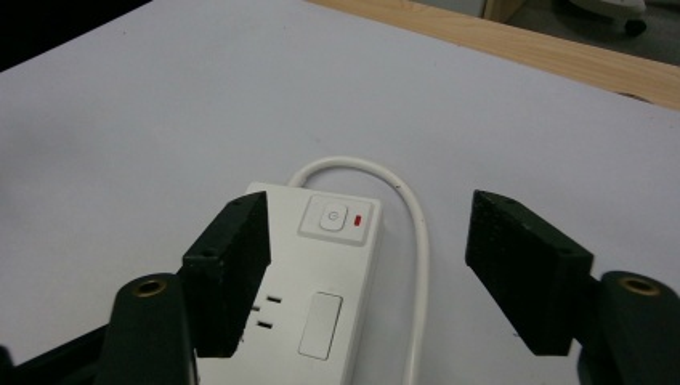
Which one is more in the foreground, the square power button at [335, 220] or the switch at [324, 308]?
The switch.
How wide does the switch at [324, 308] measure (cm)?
1.3 cm.
